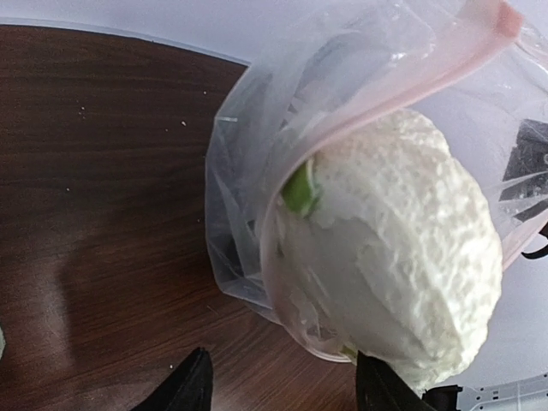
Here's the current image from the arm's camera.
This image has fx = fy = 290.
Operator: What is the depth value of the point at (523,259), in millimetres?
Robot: Approx. 437 mm
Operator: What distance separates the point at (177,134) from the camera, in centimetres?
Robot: Approx. 34.2 cm
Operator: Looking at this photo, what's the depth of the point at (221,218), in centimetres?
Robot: Approx. 34.5 cm
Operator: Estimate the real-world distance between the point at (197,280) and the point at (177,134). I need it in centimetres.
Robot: Approx. 18.5 cm
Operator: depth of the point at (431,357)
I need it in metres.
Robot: Approx. 0.071 m
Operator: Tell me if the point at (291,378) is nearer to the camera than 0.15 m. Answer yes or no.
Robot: No
